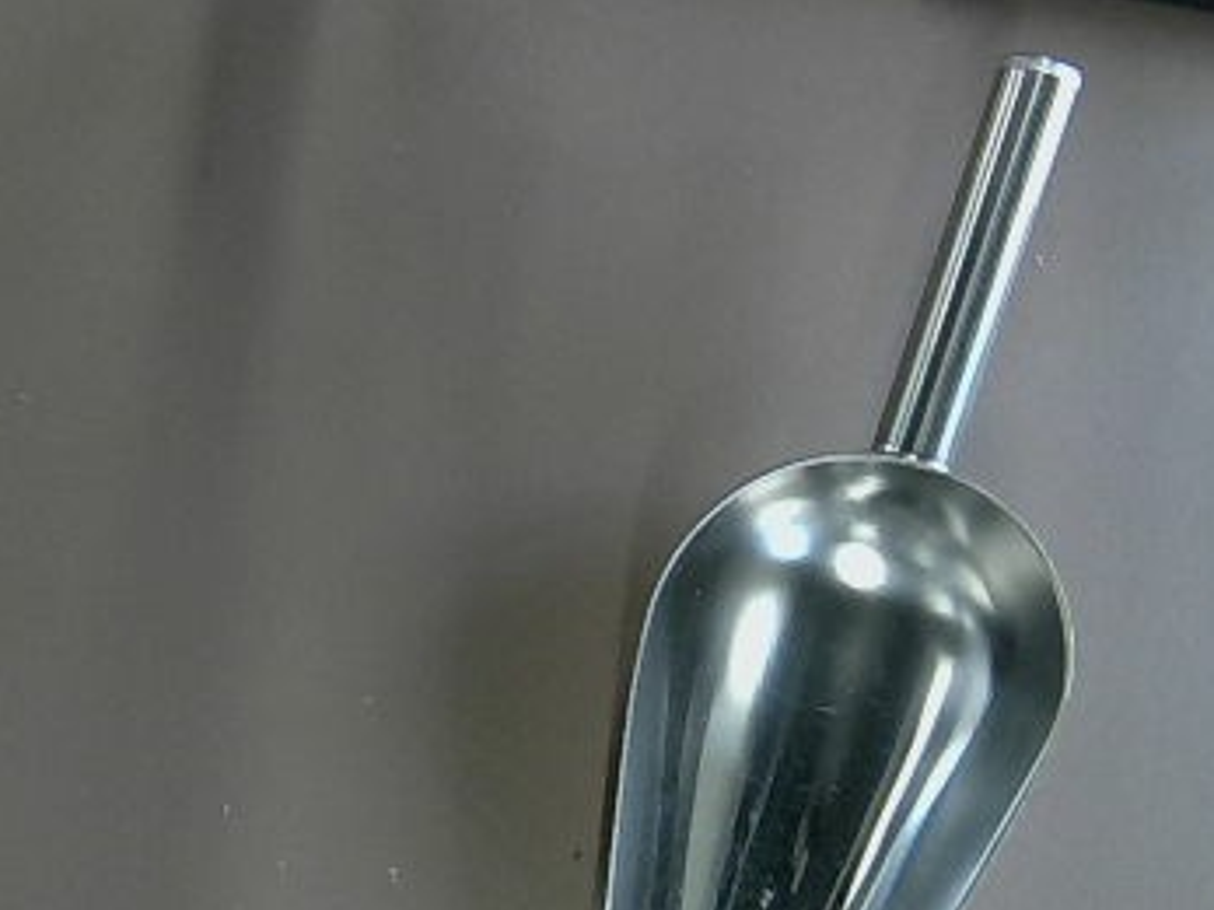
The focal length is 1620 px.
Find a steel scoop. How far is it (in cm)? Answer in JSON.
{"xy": [848, 684], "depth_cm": 38.1}
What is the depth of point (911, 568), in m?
0.376
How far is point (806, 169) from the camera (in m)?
0.413
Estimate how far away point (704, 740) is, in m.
0.381
